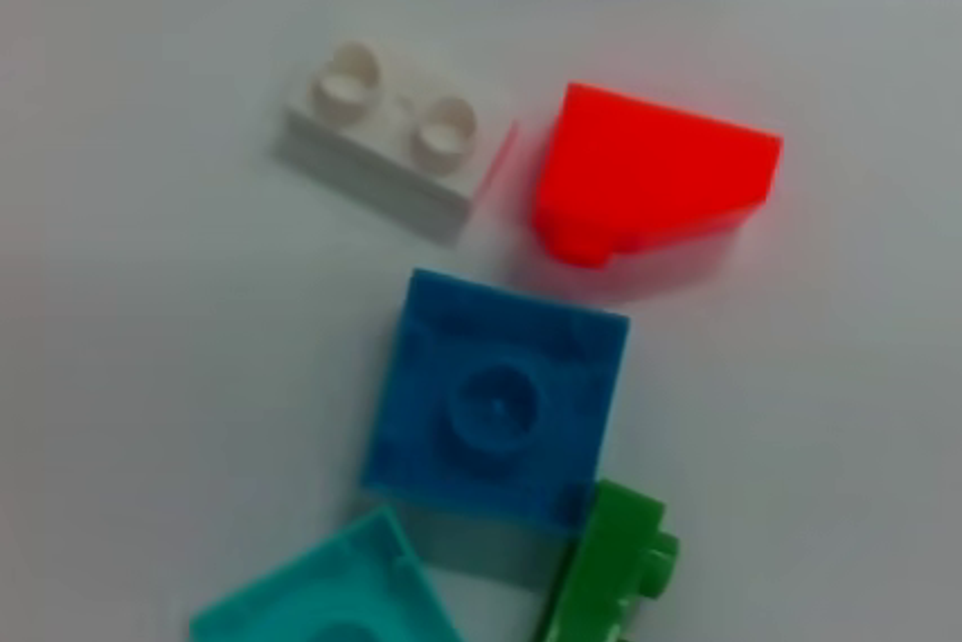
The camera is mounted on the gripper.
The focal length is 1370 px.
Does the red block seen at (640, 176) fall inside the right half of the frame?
yes
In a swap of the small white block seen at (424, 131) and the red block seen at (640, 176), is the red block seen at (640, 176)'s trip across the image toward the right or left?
left
